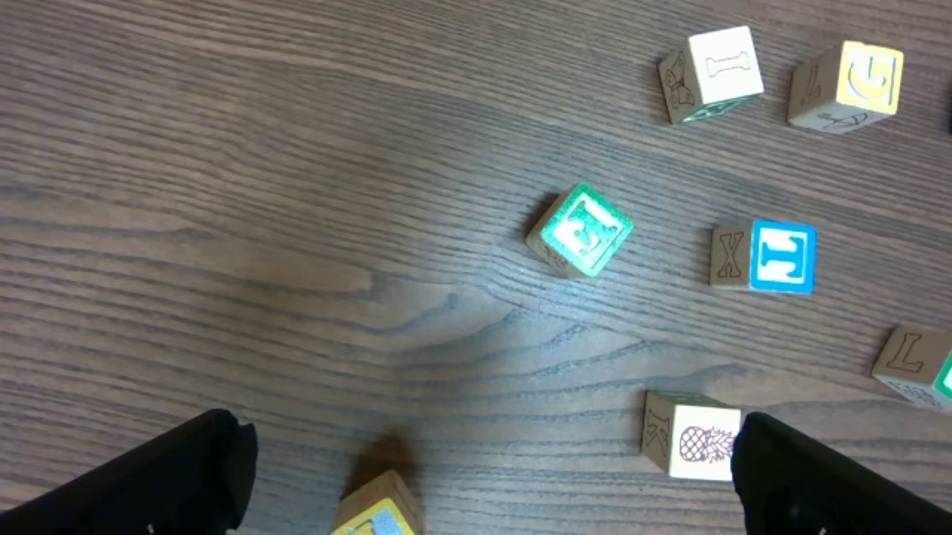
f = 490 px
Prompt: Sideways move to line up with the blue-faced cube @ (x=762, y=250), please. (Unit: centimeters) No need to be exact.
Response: 12 centimeters right or so.

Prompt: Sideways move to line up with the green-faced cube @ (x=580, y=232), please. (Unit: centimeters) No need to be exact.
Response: 4 centimeters right or so.

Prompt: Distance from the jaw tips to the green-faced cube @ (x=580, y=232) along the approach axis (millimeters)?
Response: 118 millimeters or so.

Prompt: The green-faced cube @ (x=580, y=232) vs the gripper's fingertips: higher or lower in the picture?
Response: In the picture, the green-faced cube @ (x=580, y=232) appears higher than the gripper's fingertips.

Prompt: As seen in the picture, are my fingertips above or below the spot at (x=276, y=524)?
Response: The fingertips appear above the spot at (x=276, y=524) in the picture.

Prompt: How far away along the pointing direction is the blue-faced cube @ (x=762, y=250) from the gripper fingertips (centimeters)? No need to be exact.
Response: About 12 centimeters along the axis.

